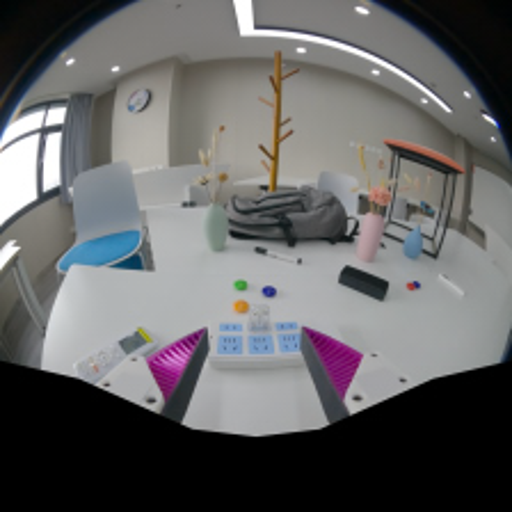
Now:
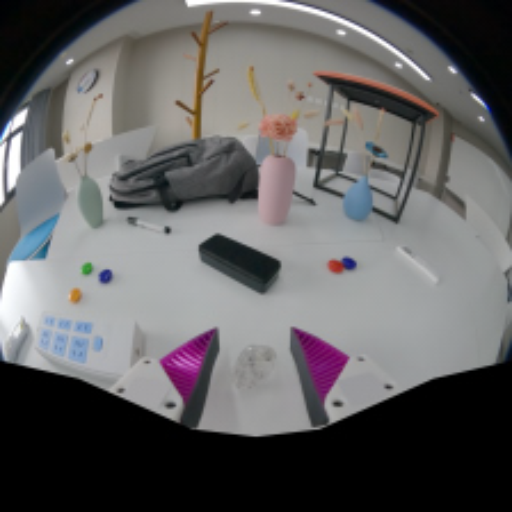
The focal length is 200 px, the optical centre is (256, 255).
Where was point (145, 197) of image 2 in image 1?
[266, 232]
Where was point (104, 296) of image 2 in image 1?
[276, 306]
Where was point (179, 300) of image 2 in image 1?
[338, 306]
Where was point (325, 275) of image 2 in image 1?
[406, 291]
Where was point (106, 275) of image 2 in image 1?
[268, 291]
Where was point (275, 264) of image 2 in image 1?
[385, 283]
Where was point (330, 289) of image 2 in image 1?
[411, 299]
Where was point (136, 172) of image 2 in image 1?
[258, 209]
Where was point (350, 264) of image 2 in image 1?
[417, 285]
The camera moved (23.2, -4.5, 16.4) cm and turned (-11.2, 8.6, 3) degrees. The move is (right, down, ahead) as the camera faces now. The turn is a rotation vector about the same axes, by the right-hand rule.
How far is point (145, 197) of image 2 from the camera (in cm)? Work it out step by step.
Match in image 1: (266, 232)
Lens distortion: too large to triangulate
Estimated depth: about 45.9 cm
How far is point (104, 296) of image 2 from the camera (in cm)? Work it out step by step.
Match in image 1: (276, 306)
Lens distortion: too large to triangulate
Estimated depth: about 25.3 cm
